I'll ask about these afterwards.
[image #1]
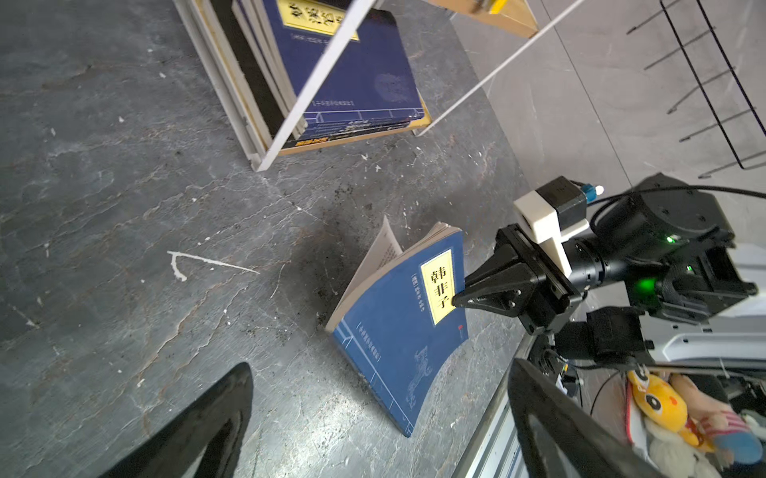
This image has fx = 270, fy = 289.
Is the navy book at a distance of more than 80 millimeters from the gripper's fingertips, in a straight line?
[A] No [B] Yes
[B] Yes
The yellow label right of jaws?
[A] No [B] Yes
[B] Yes
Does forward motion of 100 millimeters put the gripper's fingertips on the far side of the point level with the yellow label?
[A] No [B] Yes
[A] No
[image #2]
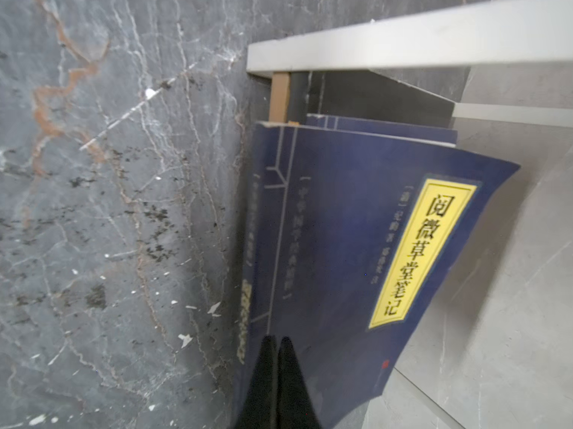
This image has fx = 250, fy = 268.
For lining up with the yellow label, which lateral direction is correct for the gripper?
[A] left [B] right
[B] right
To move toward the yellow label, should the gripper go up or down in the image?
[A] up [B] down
[A] up
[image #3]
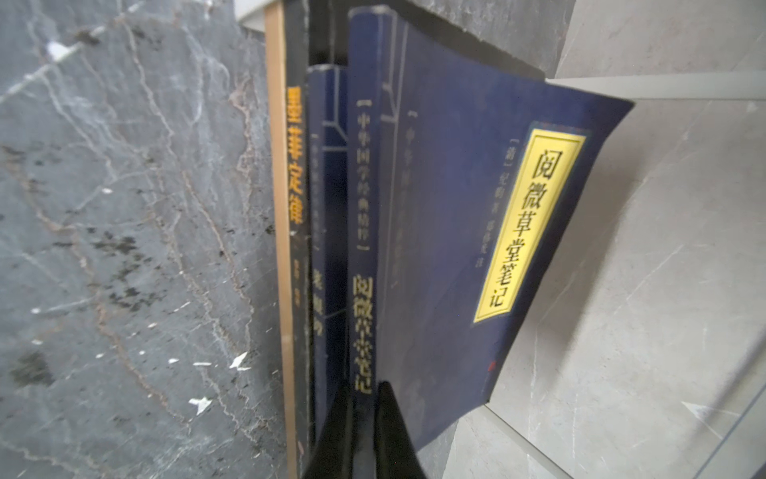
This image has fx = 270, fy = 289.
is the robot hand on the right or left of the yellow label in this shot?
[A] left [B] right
[A] left
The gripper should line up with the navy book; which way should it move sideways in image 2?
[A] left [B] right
[B] right
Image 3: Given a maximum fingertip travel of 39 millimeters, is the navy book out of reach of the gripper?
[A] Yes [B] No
[A] Yes
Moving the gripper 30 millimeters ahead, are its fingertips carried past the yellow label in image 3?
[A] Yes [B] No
[B] No
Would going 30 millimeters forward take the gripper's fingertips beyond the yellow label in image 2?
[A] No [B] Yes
[A] No
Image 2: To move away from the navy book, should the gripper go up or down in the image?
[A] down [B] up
[A] down
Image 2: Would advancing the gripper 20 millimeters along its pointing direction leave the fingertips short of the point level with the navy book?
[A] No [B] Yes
[B] Yes
